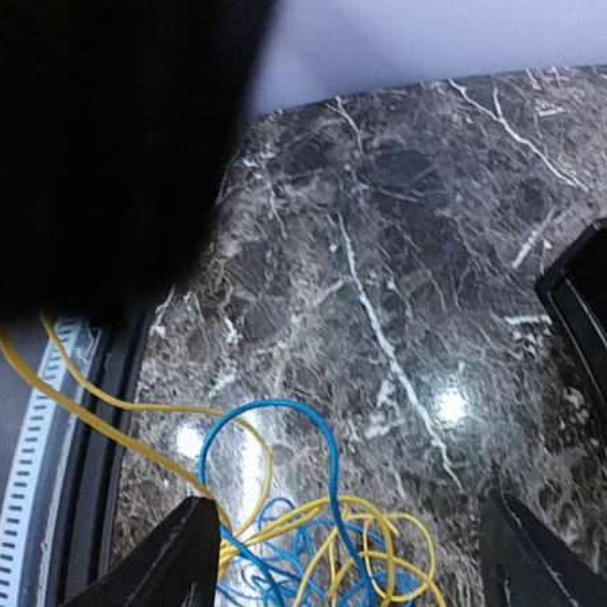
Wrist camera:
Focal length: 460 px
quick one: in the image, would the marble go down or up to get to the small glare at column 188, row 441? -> down
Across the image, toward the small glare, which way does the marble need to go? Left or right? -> left
